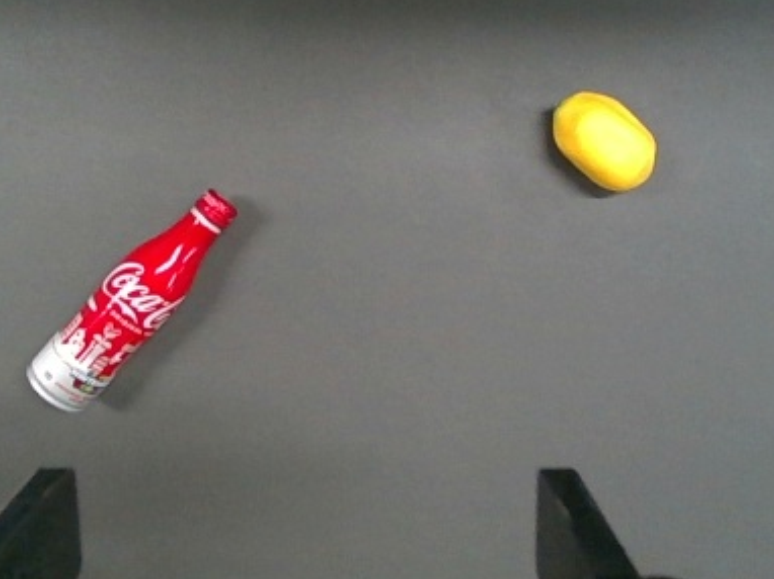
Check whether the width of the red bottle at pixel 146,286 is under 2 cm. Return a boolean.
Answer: false
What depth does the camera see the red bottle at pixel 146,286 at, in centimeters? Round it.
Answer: 52 cm
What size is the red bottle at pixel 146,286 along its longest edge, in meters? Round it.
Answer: 0.19 m
